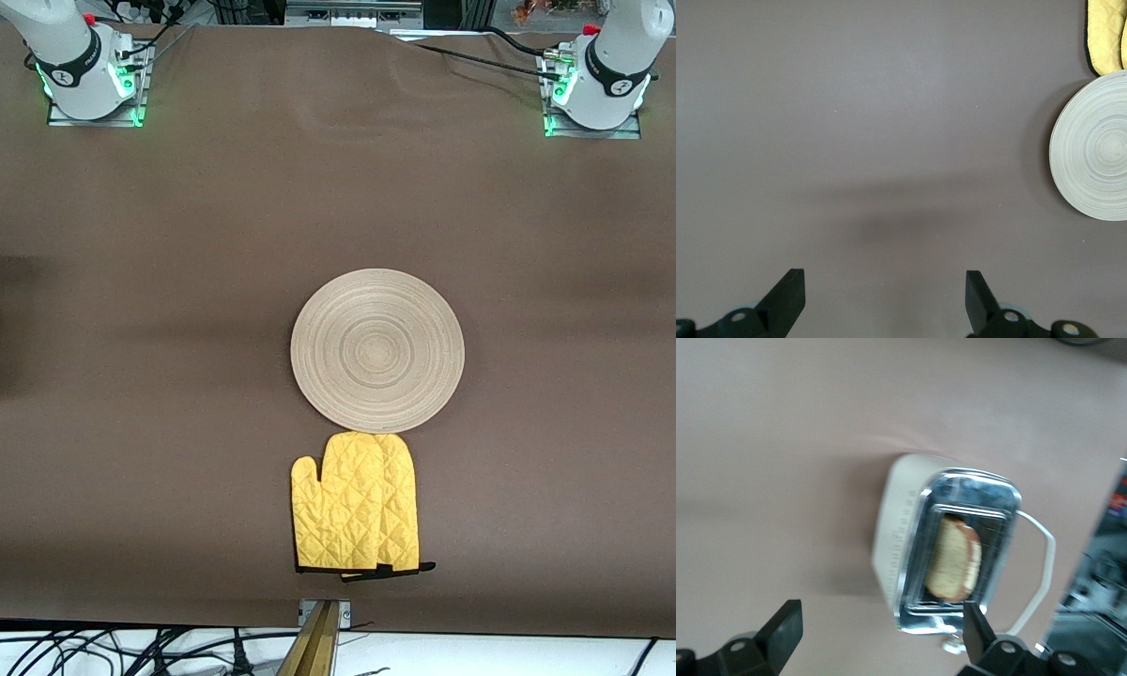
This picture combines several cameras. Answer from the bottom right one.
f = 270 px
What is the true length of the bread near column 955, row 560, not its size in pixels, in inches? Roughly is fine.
4 in

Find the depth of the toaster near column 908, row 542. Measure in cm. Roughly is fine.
35 cm

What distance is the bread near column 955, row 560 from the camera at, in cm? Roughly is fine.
35 cm

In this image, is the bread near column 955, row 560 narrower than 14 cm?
yes

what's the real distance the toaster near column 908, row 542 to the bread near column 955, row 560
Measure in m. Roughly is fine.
0.06 m

